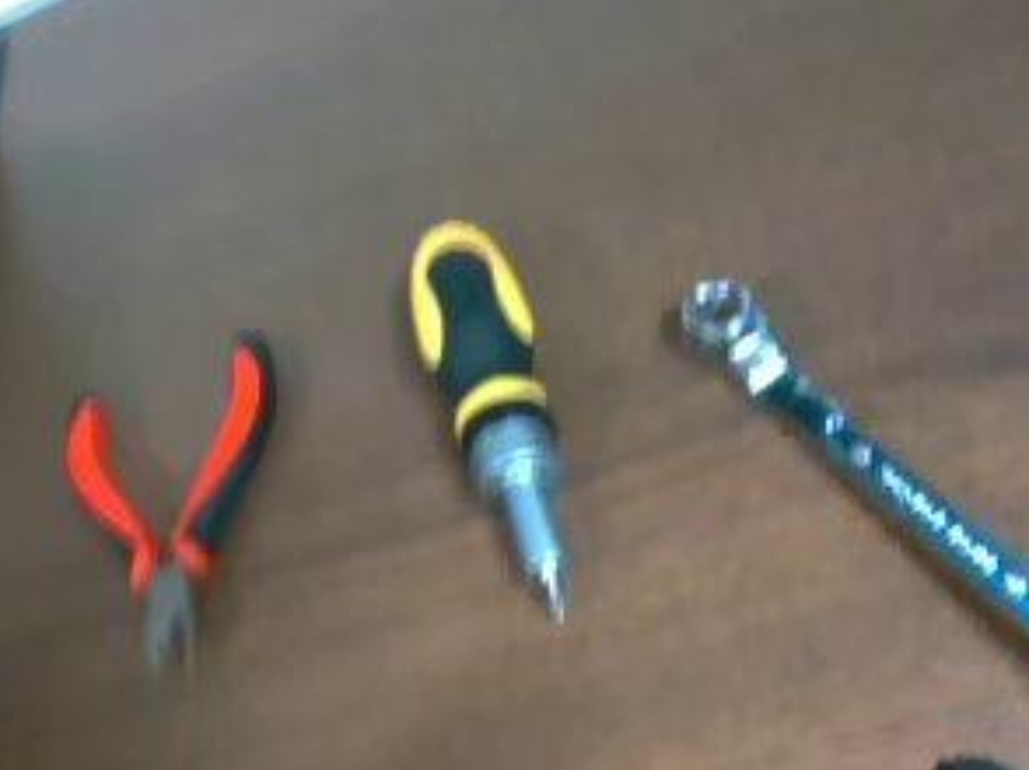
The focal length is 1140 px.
<question>Would pulling the orange-handled pliers at [173, 561] to the right bring it closer to the centre of the photo?</question>
<answer>yes</answer>
<question>If a level laser beam moves upward across the image from its bottom, which of the screwdriver at [467, 295] or the orange-handled pliers at [173, 561] does it cross first?</question>
<answer>the orange-handled pliers</answer>
<question>Would pushing the screwdriver at [467, 295] to the left, as seen from the camera, move it toward the orange-handled pliers at [173, 561]?</question>
<answer>yes</answer>
